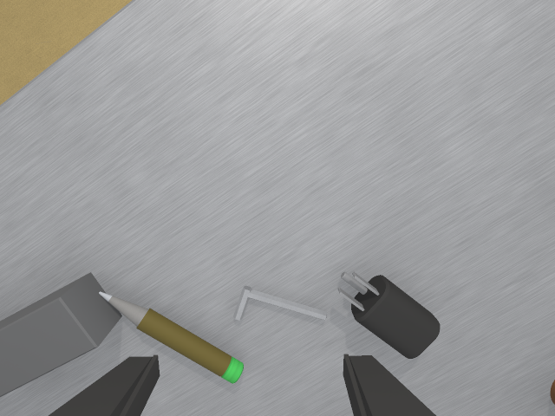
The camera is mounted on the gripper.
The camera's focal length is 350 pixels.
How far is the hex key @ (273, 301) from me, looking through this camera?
8.6 inches

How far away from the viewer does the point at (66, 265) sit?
8.5 inches

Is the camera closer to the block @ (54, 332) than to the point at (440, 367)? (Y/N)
Y

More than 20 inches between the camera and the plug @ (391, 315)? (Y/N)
N

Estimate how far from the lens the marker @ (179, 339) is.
8.5 inches

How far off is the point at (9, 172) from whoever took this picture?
8.0 inches

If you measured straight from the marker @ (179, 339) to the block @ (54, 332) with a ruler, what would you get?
2.6 inches

